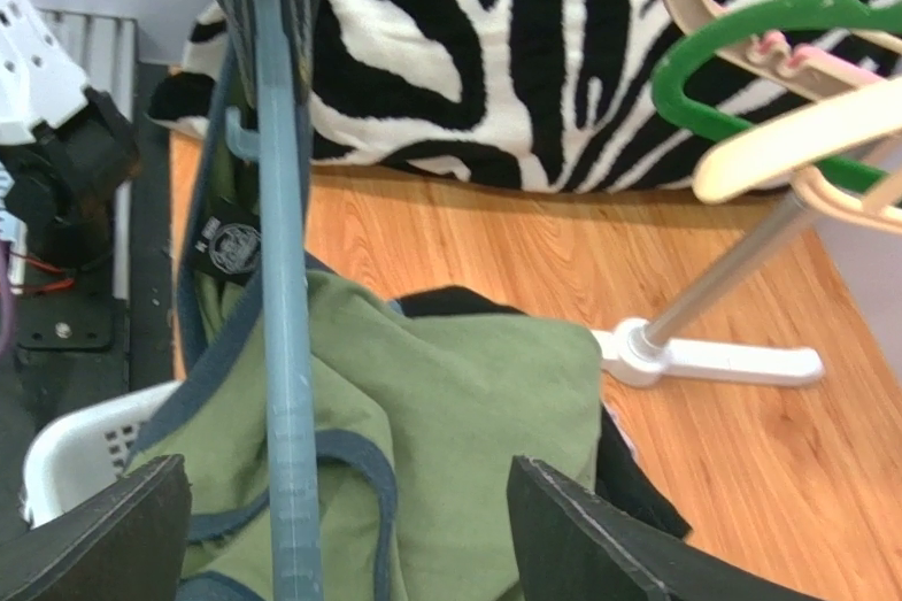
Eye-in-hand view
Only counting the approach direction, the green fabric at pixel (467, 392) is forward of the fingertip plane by 5.8 in.
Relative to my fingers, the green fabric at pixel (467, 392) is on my right.
